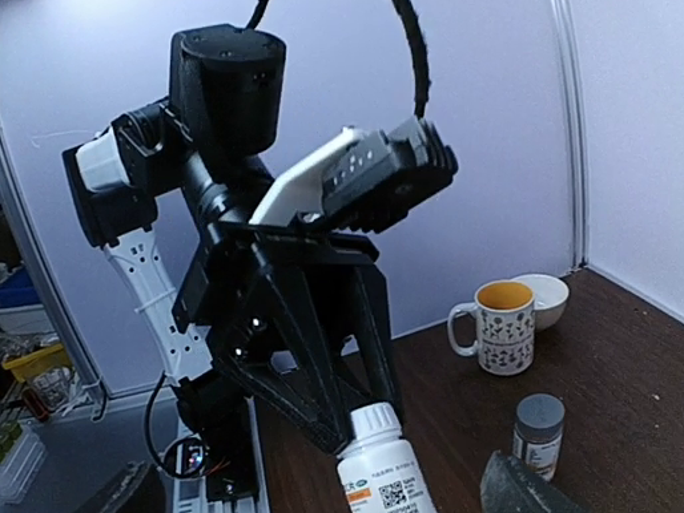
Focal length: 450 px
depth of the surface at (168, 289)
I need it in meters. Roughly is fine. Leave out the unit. 0.52
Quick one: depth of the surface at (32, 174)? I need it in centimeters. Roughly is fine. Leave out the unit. 59
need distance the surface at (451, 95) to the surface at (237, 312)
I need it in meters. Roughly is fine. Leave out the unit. 0.65
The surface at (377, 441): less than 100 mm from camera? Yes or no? no
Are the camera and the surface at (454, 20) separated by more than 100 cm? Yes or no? no
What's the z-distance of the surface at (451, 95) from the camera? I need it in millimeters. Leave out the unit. 726
